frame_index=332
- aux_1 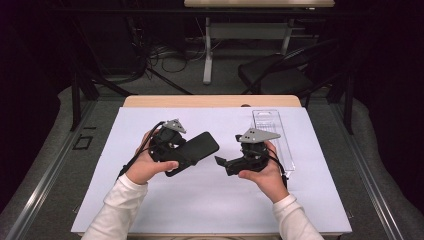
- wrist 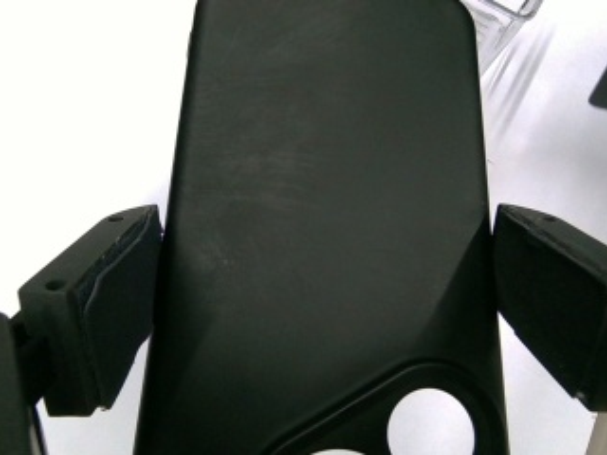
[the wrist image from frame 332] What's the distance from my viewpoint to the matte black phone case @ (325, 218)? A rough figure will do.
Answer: 9 cm.
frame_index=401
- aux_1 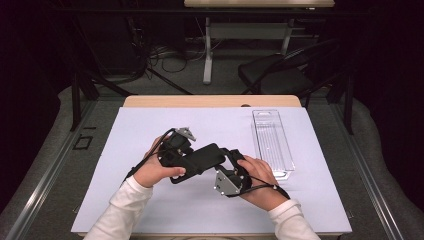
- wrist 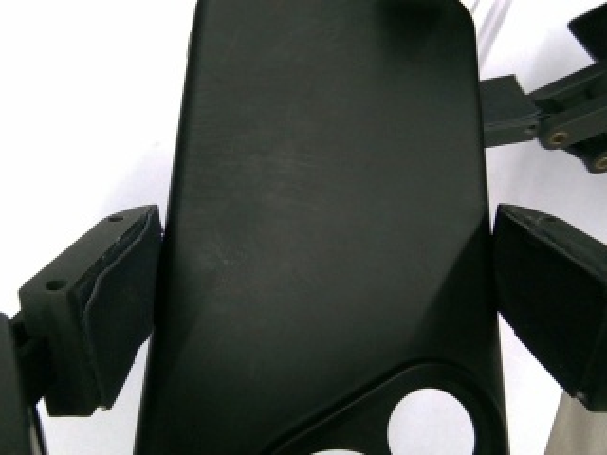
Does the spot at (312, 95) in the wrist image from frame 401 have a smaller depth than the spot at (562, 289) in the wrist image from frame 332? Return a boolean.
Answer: False
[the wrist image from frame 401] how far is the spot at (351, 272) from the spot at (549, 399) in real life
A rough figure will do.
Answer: 20 cm.
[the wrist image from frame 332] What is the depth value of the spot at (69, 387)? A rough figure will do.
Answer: 7 cm.
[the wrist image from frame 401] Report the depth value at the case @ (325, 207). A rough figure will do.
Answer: 9 cm.
